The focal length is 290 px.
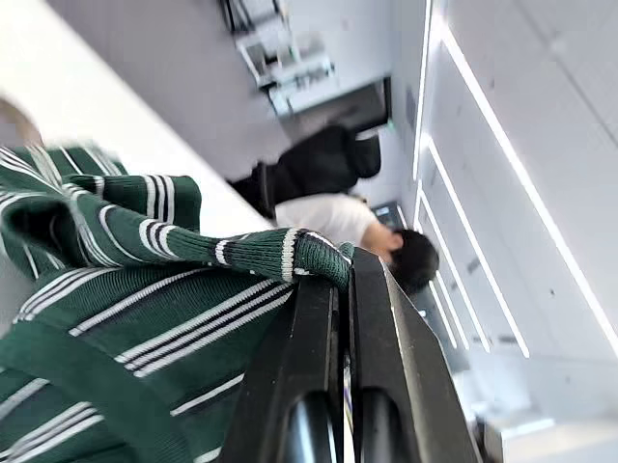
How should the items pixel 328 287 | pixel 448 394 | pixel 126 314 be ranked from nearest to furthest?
pixel 448 394
pixel 328 287
pixel 126 314

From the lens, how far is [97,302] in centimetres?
10.3

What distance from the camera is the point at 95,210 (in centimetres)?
10.5

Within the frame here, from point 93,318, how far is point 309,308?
8.7 cm

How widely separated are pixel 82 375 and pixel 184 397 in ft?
0.123

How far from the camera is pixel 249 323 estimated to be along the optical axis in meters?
0.094

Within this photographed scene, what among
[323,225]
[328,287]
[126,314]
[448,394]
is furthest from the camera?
[323,225]

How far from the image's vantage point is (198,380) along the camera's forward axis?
0.333 ft

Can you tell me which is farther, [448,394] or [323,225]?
[323,225]

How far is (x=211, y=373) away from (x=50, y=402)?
6.9 cm

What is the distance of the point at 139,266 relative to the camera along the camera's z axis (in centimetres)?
10.2

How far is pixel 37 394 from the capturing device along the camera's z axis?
11.0 centimetres

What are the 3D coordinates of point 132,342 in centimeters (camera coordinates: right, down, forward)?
(-6.6, 3.4, 10.3)

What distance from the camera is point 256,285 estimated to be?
0.304 feet

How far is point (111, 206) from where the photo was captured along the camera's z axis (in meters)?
0.105

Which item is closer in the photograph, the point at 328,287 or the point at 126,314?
the point at 328,287

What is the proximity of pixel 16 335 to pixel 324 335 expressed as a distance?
0.126m

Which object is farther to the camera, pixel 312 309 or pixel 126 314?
pixel 126 314

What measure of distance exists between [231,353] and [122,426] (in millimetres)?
53

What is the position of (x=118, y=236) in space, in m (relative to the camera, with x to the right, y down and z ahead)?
(-0.068, -0.004, 0.099)

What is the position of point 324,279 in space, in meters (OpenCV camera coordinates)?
(0.001, 0.008, 0.076)

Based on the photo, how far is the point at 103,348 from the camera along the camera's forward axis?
10.5 cm

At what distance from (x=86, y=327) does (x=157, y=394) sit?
0.115 ft
